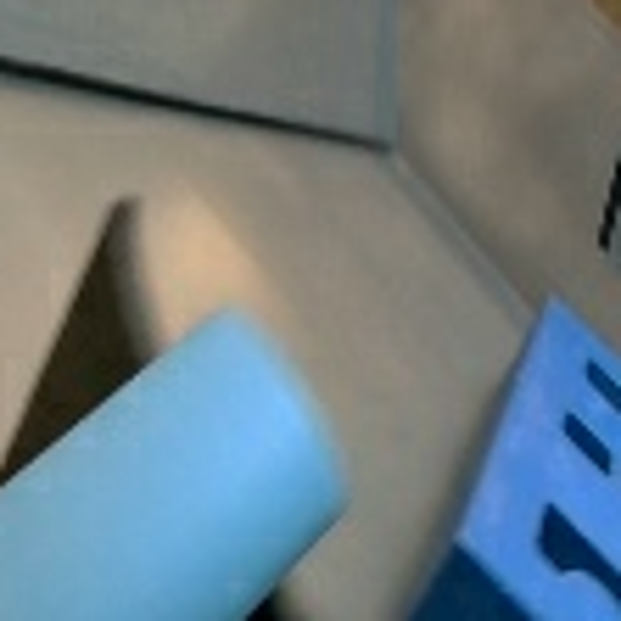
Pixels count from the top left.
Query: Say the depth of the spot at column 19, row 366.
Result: About 27.6 cm
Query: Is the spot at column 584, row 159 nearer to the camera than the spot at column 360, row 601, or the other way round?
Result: The spot at column 360, row 601
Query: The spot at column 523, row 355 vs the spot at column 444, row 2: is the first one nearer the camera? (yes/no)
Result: Yes
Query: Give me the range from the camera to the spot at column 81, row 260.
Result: About 32.9 cm
